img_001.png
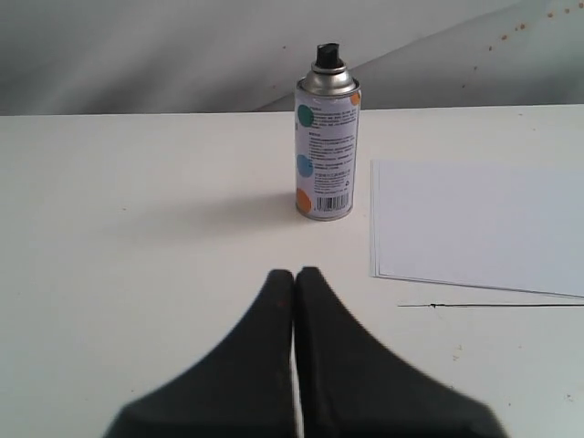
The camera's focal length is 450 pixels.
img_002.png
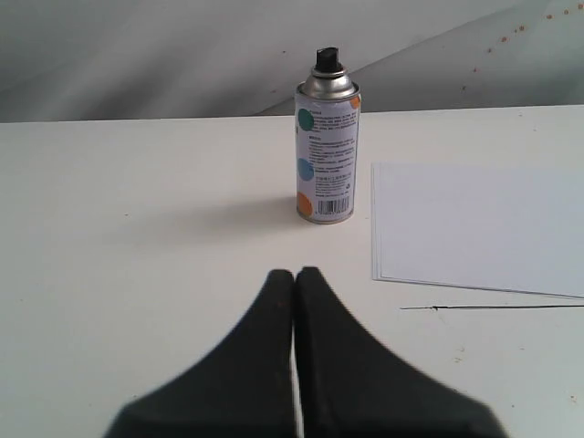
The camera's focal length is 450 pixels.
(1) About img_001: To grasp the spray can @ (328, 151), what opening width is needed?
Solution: About 0.058m.
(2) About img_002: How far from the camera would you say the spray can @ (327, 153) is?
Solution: Approximately 0.410m.
